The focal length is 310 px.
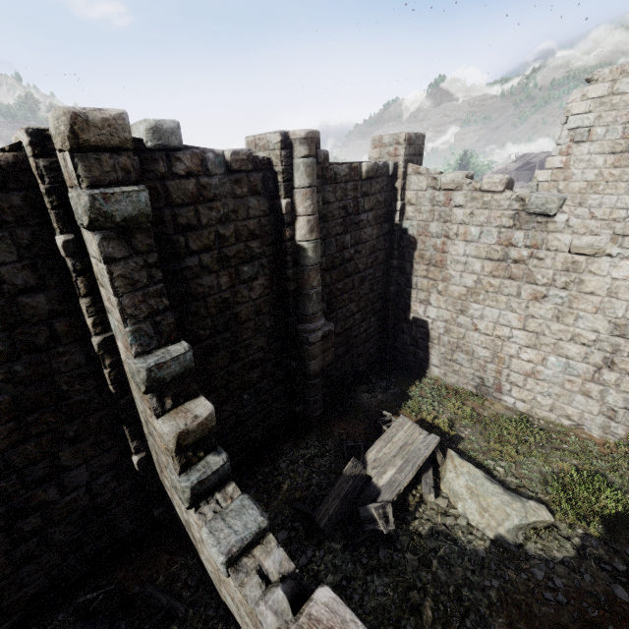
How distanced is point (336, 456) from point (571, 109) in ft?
45.4

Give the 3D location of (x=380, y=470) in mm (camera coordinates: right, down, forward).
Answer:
(1664, 3906, 7887)

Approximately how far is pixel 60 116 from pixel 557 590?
415 inches

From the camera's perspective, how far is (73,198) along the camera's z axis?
411 centimetres

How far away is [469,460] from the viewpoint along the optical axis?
27.8 feet

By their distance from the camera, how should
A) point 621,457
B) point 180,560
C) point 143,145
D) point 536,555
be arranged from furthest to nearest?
point 621,457 > point 180,560 > point 536,555 > point 143,145

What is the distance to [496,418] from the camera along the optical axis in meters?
9.87

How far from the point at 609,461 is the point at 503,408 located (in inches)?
106

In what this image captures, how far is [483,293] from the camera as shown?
9758 millimetres

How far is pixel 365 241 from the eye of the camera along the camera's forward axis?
10.2 m

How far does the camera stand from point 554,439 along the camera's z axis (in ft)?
28.9

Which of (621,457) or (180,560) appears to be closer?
(180,560)

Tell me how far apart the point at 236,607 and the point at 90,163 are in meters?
6.85

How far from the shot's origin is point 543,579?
5855mm

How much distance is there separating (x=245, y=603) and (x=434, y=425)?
703 cm

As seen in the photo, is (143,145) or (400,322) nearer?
(143,145)

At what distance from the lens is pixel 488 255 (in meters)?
9.30

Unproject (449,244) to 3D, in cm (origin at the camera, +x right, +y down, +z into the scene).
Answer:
(431, -224, 1003)

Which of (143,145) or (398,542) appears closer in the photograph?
(143,145)

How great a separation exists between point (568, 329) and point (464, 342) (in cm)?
287

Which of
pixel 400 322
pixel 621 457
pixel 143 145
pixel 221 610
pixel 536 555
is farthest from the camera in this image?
pixel 400 322

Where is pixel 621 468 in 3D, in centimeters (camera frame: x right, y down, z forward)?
(763, 382, 781)

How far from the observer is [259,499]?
7.90m
